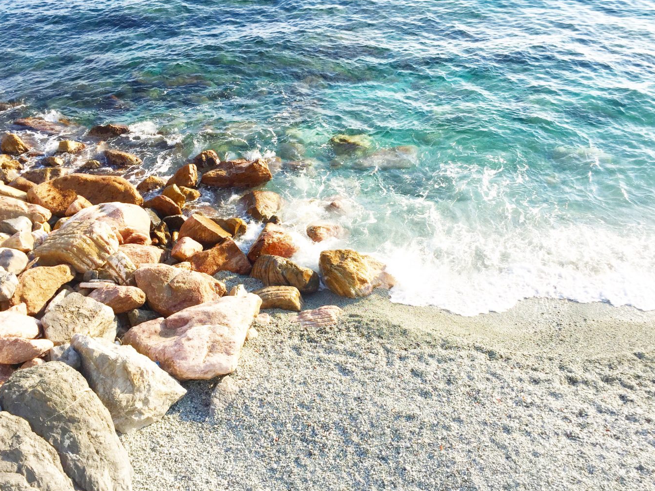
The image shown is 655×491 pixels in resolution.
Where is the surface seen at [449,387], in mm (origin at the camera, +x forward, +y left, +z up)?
(6022, -1623, -1884)

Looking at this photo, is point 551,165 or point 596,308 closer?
point 596,308

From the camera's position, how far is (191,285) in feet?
23.9

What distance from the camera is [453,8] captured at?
864 inches

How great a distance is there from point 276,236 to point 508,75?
11.6m

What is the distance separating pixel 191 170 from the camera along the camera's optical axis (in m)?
11.7

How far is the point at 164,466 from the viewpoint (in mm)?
4975

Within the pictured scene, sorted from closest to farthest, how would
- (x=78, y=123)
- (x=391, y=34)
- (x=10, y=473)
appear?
(x=10, y=473), (x=78, y=123), (x=391, y=34)

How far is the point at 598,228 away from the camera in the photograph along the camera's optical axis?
9.88 metres

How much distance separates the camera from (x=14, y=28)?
22.0 m

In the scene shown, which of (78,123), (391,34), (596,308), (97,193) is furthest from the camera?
(391,34)

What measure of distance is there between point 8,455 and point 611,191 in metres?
12.3

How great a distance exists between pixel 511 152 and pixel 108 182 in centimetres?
1045

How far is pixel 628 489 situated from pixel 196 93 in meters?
15.9

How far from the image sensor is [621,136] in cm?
1282

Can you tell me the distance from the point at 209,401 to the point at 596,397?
506cm

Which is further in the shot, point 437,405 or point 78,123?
point 78,123

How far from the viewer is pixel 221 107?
15272 millimetres

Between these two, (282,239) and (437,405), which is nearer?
(437,405)

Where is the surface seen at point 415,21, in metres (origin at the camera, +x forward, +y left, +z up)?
(20.87, -4.06, 10.28)

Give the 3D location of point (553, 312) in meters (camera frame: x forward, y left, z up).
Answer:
(7.88, -3.92, -1.17)

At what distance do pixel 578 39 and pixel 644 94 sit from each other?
5.20 meters

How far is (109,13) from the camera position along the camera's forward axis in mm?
22935
